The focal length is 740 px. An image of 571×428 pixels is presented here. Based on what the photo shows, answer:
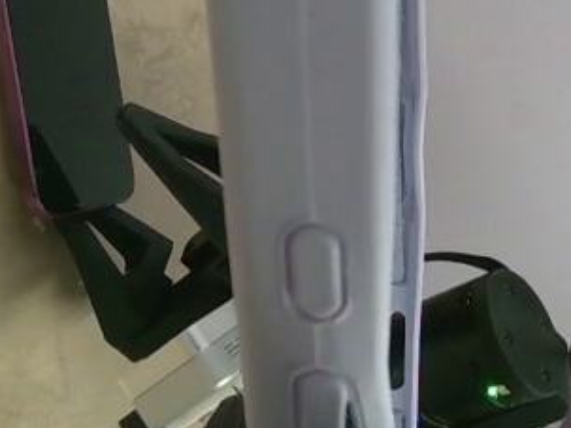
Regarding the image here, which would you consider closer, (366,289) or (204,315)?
(366,289)

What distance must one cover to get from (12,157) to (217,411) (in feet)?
0.831

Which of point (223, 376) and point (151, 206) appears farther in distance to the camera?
point (151, 206)

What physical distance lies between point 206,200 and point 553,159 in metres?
0.541

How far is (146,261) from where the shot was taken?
346 millimetres

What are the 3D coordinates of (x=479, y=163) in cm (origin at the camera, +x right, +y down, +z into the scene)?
(20.2, -5.3, 76.4)

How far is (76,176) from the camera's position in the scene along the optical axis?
34.1cm

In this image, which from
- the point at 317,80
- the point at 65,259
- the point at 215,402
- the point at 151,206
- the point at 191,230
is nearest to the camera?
the point at 317,80

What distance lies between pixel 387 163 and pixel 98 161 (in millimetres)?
326

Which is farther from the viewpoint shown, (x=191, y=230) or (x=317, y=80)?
(x=191, y=230)

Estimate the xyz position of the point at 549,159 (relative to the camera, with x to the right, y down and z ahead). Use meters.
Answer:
(0.267, -0.056, 0.742)

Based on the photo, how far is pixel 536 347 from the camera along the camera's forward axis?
1.037ft

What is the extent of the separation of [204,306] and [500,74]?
52.2 centimetres

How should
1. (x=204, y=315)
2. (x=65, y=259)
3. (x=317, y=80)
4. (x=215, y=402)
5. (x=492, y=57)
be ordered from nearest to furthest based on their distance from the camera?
(x=317, y=80) → (x=215, y=402) → (x=204, y=315) → (x=65, y=259) → (x=492, y=57)

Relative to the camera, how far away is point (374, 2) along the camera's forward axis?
0.046 metres

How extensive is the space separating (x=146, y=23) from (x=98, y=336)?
6.96 inches

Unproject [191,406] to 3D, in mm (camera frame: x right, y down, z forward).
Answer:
(-33, 66, 258)

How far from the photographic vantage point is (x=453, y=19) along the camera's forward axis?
2.408 ft

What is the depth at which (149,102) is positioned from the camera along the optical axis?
42.2cm

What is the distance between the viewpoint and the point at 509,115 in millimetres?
742

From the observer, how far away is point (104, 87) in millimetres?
366

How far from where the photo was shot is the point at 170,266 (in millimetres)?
430

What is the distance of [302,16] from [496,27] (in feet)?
2.391
